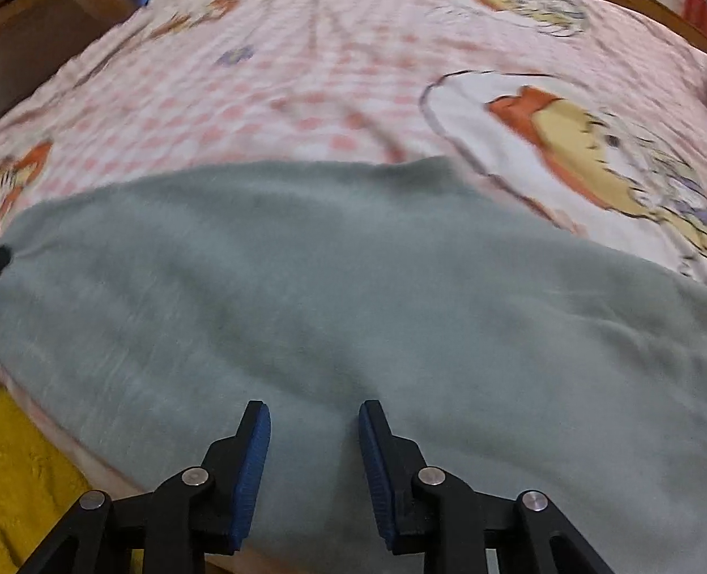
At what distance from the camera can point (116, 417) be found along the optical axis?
12.9 centimetres

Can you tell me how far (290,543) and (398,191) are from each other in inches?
7.14

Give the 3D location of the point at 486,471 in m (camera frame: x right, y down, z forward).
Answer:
(0.053, 0.069, 0.113)

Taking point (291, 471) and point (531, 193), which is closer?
point (291, 471)

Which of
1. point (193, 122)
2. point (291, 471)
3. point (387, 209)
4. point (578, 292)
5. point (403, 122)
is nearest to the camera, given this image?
point (291, 471)

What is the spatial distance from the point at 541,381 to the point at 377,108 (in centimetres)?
23.2

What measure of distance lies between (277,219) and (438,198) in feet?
0.295

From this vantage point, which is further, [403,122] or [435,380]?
[403,122]

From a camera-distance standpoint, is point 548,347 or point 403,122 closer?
point 548,347

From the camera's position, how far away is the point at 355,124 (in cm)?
24.0

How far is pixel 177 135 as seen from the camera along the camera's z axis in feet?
0.860

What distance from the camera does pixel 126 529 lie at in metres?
0.052

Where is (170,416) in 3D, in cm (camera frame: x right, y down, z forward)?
(-8.0, 5.6, 13.0)

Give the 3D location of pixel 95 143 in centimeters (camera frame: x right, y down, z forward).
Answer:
(-27.5, -16.8, 28.1)

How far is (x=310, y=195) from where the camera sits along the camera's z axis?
19.2cm

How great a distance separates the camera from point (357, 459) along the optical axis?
0.120m

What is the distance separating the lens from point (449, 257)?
0.165 m

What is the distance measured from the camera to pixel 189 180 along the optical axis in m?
0.205

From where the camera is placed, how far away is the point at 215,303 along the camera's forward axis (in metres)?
0.158

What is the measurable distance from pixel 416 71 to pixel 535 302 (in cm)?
28.8

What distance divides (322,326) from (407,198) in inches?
3.48

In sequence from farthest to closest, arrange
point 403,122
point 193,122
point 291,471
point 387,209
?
point 193,122, point 403,122, point 387,209, point 291,471

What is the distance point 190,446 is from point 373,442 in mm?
83
